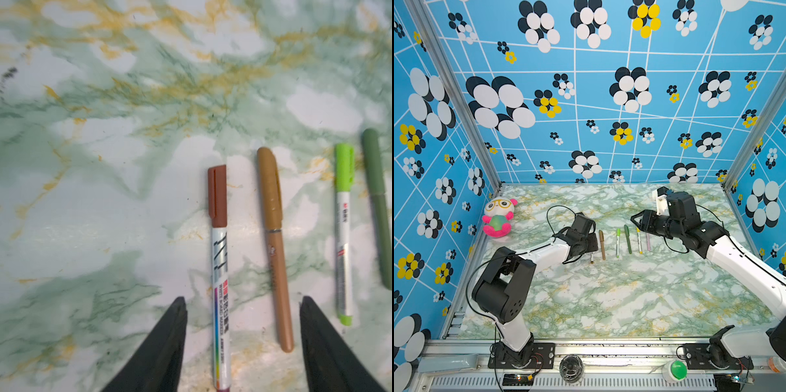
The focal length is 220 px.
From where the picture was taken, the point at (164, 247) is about 15 cm away.
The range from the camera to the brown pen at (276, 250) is 15 cm.
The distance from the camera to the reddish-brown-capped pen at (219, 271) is 16 cm.
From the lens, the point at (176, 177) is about 16 cm away.
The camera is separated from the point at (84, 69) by 16 cm.
